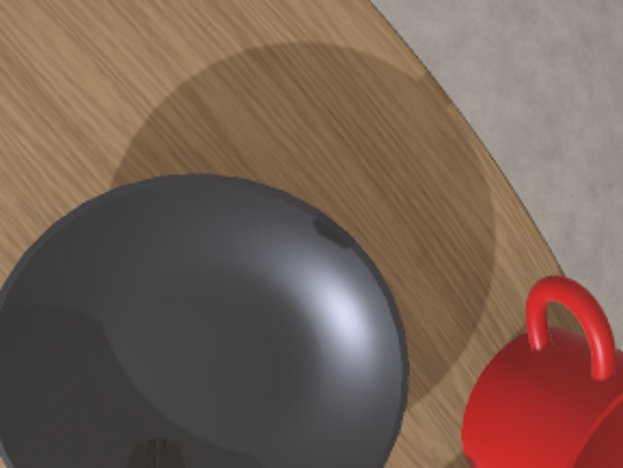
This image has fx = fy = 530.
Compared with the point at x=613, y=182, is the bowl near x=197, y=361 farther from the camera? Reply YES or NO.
NO
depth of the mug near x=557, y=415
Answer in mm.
180 millimetres
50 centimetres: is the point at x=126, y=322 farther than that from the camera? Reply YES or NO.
NO
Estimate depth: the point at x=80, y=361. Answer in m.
0.192 metres
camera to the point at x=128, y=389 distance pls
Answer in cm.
19.8 centimetres
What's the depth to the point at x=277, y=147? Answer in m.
0.208 metres
